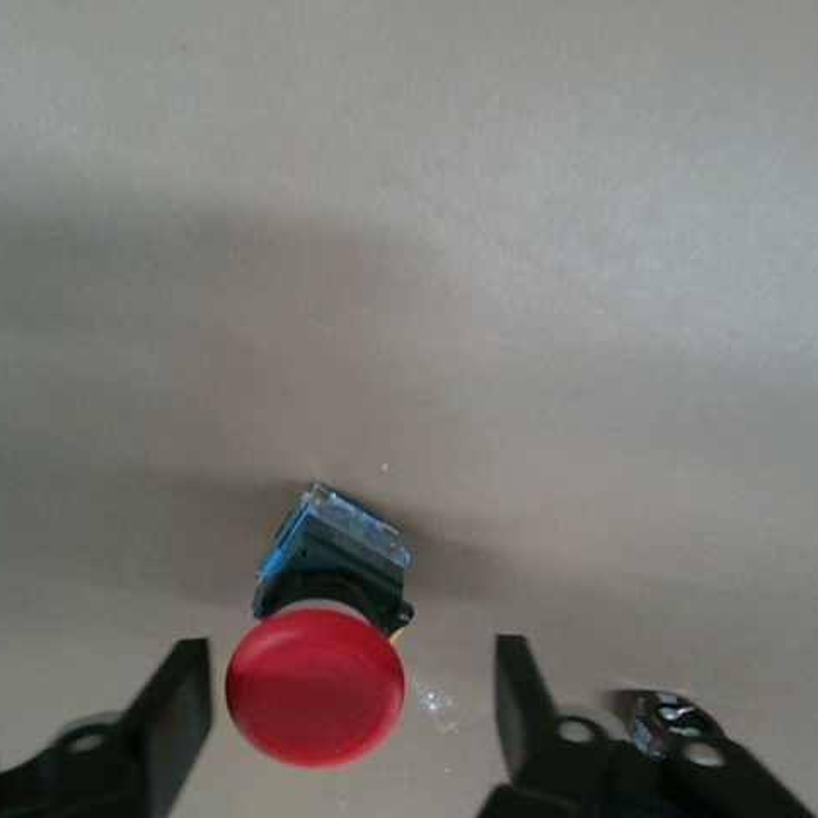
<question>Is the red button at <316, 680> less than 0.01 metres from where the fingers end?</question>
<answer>no</answer>
